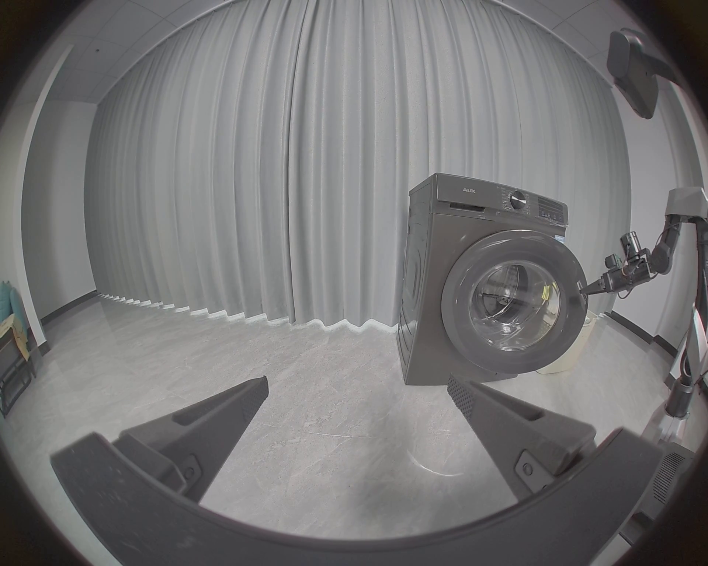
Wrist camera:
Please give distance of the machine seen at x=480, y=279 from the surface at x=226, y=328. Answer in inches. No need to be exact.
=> 57 inches
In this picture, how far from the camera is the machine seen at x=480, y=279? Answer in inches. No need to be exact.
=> 22 inches
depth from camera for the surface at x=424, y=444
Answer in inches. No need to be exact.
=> 20 inches
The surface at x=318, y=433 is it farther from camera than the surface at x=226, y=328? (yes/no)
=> no
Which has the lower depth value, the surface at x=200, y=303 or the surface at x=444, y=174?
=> the surface at x=444, y=174
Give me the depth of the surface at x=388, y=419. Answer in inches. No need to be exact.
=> 24 inches
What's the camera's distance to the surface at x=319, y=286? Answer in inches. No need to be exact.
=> 46 inches
